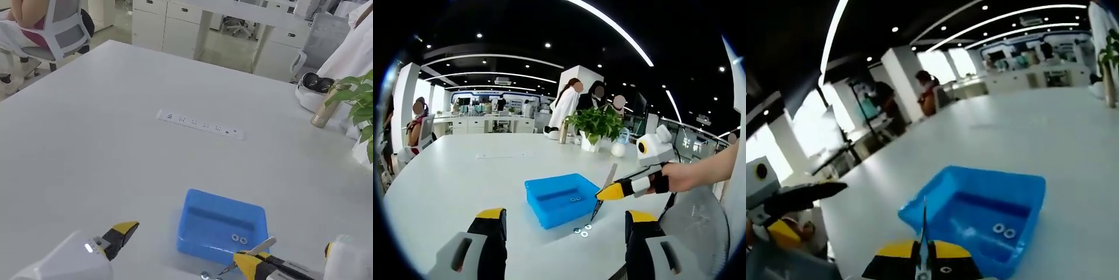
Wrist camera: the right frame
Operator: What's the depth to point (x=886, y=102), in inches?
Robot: around 94.7 inches
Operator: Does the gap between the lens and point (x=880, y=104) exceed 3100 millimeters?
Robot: no
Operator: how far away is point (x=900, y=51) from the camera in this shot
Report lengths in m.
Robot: around 3.515 meters
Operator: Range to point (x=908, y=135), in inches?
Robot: around 33.1 inches
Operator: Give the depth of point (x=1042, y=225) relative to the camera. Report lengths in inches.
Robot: around 5.7 inches
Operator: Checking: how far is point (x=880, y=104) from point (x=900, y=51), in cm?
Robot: around 209.5 centimeters
